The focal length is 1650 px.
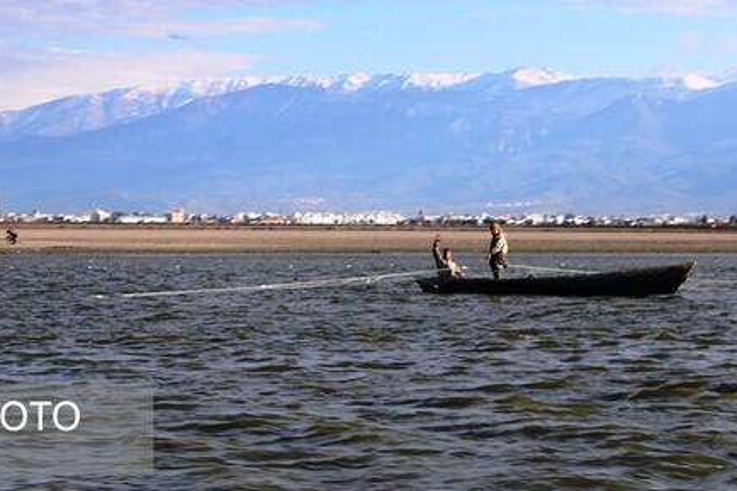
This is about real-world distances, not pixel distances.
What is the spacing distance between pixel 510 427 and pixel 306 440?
8.62 feet

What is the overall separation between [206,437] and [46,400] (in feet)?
12.6

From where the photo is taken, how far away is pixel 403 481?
1621 centimetres

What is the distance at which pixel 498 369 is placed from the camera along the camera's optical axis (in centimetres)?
2618

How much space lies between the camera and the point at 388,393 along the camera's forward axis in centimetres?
2296

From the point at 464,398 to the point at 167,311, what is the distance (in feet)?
64.3

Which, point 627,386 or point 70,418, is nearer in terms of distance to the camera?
point 70,418

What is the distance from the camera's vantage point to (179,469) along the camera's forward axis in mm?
16685

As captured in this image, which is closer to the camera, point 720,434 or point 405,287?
point 720,434

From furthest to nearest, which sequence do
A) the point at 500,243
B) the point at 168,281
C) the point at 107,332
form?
the point at 168,281
the point at 500,243
the point at 107,332

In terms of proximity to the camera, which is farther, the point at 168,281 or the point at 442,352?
the point at 168,281

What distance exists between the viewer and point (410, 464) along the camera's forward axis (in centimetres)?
1704

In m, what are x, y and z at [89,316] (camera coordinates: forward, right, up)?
(38.97, -6.64, -1.70)

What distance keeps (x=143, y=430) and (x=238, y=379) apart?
546 cm

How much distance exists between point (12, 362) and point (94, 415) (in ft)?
22.5

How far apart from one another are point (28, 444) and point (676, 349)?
1505 centimetres

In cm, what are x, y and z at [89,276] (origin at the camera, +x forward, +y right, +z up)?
(6238, -1063, -117)

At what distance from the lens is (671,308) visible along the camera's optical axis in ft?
138

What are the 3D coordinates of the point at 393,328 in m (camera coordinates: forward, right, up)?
(35.28, 0.53, -1.78)

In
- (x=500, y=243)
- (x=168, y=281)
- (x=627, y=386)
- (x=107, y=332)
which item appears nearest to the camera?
(x=627, y=386)

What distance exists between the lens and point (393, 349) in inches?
1186

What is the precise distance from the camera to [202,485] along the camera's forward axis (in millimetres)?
15937

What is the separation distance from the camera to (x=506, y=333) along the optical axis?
110ft
